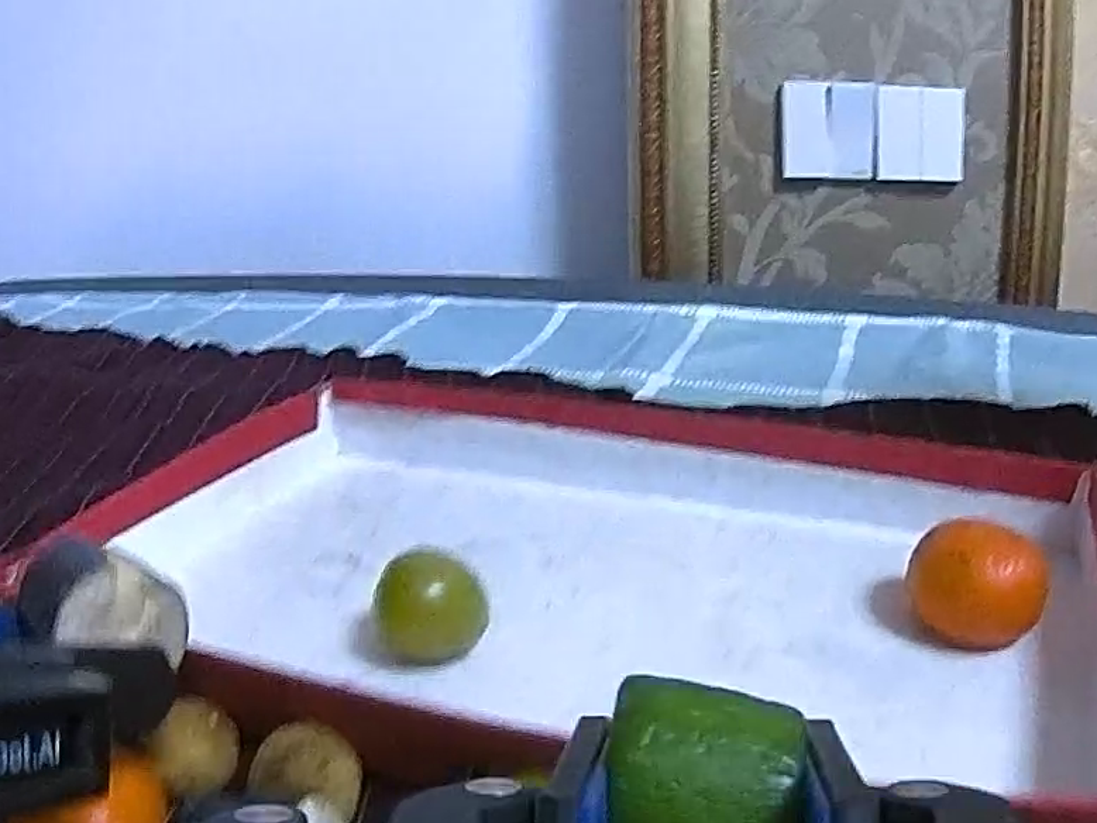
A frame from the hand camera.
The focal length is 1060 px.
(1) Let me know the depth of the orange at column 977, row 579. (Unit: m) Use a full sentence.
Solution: From the lens, the orange at column 977, row 579 is about 0.302 m away.
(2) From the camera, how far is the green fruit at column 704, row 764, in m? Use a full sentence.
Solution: The camera sees the green fruit at column 704, row 764 at a depth of 0.123 m.
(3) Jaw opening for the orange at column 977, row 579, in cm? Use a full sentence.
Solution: Side to side, the width of the orange at column 977, row 579 is about 4.3 cm.
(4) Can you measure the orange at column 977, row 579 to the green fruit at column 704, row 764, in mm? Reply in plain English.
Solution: Straight-line distance, the orange at column 977, row 579 to the green fruit at column 704, row 764: 195 mm.
